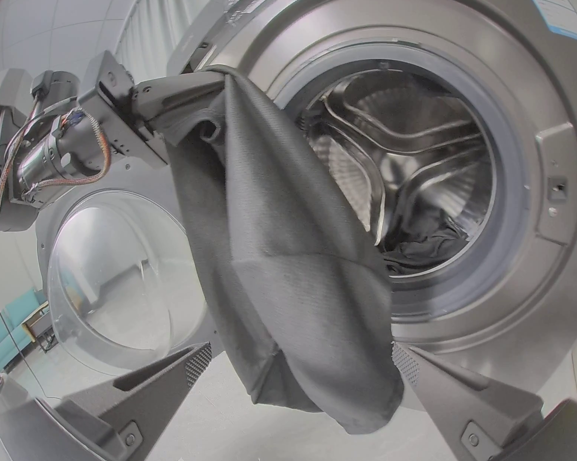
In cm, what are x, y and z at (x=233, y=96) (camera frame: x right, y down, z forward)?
(-3.6, -8.8, 11.2)

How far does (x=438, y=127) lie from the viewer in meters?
0.315

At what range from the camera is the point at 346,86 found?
1.317 ft

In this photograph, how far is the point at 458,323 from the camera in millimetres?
170

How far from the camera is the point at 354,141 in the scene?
0.433m

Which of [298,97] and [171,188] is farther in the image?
[171,188]

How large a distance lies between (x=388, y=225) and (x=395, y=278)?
0.220 m

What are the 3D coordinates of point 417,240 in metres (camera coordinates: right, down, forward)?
(0.336, 0.022, 0.444)

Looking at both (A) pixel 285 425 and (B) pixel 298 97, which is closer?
(B) pixel 298 97

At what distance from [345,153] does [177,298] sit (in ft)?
1.598

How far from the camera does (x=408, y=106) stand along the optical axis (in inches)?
13.43

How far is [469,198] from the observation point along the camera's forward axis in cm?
33.3

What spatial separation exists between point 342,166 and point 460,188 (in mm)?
291

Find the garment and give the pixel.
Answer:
(289,276)

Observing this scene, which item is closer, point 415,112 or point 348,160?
point 415,112

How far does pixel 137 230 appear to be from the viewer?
0.859 ft

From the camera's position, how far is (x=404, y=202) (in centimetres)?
41.4

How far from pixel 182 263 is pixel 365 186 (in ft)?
1.431
